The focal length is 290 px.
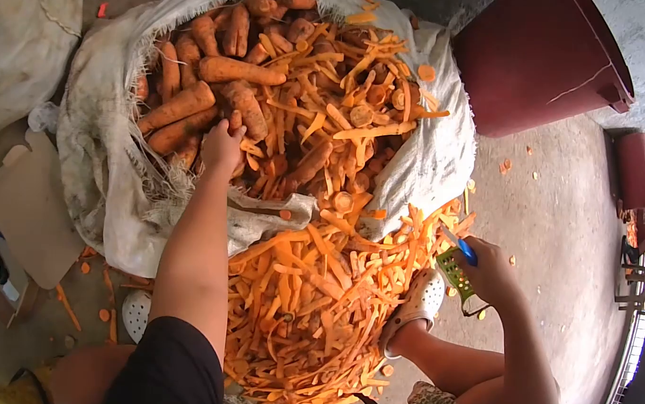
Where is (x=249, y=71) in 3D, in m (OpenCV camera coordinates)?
(-0.134, -0.245, 0.498)

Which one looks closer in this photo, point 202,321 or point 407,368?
point 202,321

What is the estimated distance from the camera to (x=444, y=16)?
79.8cm

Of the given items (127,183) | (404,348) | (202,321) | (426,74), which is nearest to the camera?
(202,321)

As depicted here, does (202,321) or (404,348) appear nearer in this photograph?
(202,321)

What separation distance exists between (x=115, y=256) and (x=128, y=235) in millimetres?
55

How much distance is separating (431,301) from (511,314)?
1.327ft

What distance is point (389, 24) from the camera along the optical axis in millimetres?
559

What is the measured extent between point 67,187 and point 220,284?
0.45 metres

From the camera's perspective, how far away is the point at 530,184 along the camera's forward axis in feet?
2.96

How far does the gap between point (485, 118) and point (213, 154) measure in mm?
761

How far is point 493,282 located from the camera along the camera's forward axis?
1.013ft

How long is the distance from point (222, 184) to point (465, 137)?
1.705 feet

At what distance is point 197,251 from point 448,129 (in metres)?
0.53

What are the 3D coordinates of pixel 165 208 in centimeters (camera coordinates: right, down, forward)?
(-28.6, 1.1, 48.2)

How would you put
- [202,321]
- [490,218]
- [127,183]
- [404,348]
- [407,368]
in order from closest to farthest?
[202,321]
[127,183]
[404,348]
[407,368]
[490,218]

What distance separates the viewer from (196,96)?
1.543 feet

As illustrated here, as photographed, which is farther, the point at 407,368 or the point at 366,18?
the point at 407,368

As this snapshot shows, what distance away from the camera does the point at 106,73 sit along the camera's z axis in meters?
0.43

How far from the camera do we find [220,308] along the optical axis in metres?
0.27

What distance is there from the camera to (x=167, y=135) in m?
0.49

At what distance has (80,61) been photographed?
424 millimetres

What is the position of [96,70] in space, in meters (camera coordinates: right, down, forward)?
(-0.468, -0.280, 0.427)
